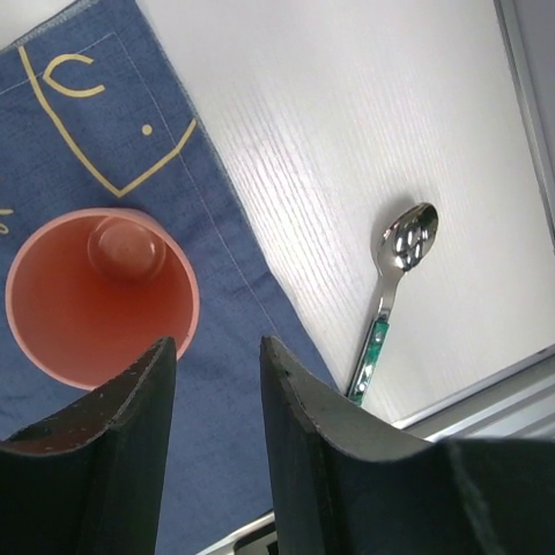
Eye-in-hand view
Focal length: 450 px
Should someone who says the metal spoon at (406, 242) appears left of the gripper in the wrist camera view be corrected?
yes

In standard image coordinates, is the x value of the blue cloth at (36, 135) less than half the image width?
yes

